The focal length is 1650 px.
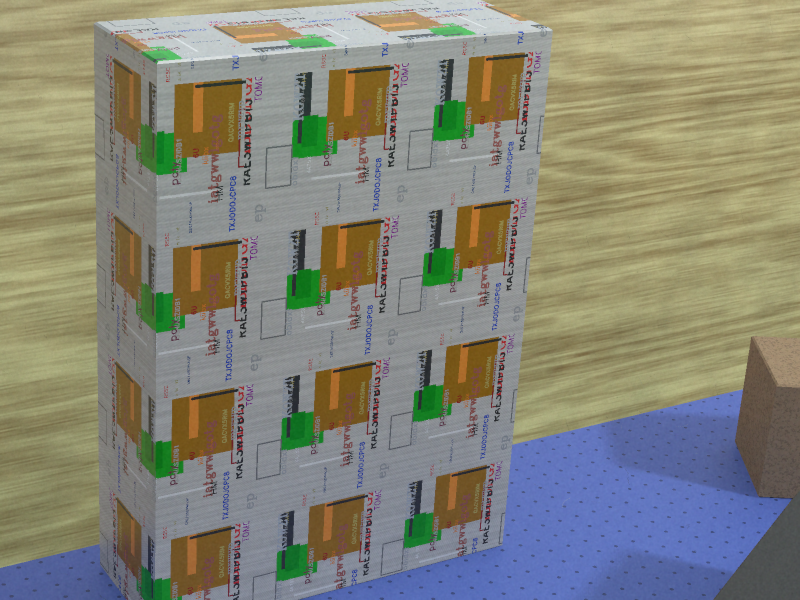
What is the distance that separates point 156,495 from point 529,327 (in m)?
0.628

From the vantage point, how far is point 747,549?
28.52 inches

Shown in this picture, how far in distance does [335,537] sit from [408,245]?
125mm

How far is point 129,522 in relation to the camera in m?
0.640

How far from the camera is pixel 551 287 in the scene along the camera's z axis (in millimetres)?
1205

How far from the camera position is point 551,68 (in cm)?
113.1

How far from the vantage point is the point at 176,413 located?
1.975 ft

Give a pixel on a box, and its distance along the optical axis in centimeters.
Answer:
(310, 290), 61.2 centimeters

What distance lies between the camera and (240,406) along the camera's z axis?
2.019 feet

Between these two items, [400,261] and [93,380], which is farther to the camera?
[93,380]

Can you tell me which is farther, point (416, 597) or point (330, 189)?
point (416, 597)

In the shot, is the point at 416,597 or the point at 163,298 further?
the point at 416,597

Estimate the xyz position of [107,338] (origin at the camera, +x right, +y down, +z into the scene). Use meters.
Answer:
(-0.112, 0.015, 0.630)

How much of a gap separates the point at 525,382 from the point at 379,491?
570 mm

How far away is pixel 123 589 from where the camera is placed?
0.659 metres

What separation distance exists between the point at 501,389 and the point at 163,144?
19.4 cm

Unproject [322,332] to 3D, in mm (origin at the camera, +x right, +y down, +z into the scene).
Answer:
(-29, 12, 622)

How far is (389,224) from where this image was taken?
0.620 m
